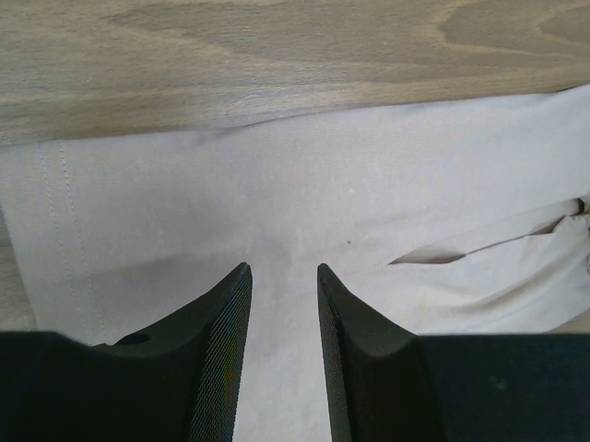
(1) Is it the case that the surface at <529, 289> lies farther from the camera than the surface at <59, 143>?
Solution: Yes
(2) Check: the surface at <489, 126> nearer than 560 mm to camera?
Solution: Yes
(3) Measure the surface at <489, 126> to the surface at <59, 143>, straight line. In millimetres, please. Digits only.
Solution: 269
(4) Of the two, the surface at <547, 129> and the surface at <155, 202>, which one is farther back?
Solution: surface at <547, 129>
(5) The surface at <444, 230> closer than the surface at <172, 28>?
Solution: No
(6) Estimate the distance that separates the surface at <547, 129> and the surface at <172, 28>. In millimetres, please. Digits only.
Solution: 299
